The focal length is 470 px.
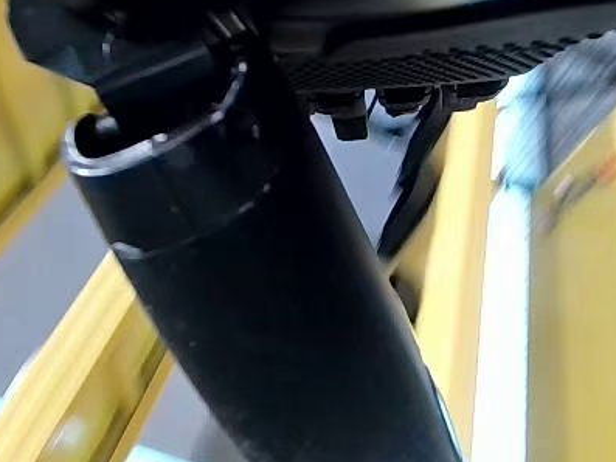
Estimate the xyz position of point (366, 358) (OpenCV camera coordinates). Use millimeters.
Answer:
(9, 20, 75)

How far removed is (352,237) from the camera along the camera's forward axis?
7.2cm

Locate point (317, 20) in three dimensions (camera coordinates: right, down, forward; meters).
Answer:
(0.001, -0.026, 0.057)

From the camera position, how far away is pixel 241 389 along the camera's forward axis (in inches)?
2.91

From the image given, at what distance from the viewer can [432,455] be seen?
0.09 meters

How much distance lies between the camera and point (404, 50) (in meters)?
0.06

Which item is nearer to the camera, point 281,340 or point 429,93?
point 281,340

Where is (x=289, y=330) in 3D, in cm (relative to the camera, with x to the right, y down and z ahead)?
(-0.3, 1.4, 6.9)

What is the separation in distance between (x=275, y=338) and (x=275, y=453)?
2.4 centimetres

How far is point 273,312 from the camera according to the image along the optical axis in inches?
2.64

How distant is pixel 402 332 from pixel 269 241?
0.03 metres

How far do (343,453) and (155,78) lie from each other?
0.07 meters

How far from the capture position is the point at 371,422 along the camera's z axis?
0.08m

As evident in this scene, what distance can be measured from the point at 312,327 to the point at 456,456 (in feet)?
0.17

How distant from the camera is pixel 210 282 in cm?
6.4

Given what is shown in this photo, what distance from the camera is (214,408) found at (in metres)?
0.08

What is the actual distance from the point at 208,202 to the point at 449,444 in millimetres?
70

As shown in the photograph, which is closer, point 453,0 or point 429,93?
point 453,0

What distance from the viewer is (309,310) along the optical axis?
68 millimetres
